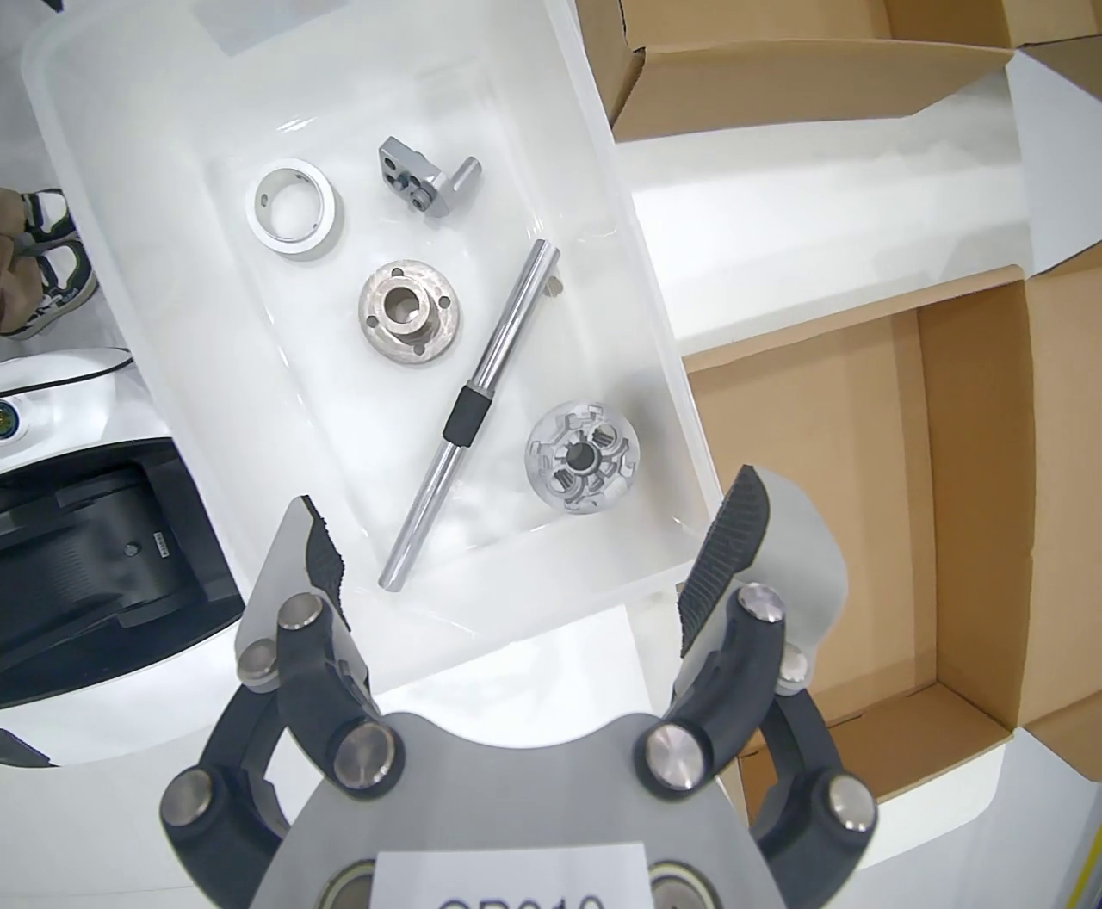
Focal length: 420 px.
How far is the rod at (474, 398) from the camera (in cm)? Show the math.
Real size ≈ 23.6 cm
Opposite edges: (387, 590), (547, 241)
Size in pixels = √((547 − 387)² + (590 − 241)²) = 384 px
Depth = focal length × real size / size in pixels = 420 × 23.6 / 384 = 25.8 cm
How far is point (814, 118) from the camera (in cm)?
24.2
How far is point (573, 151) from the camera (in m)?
0.210
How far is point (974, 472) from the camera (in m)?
0.258
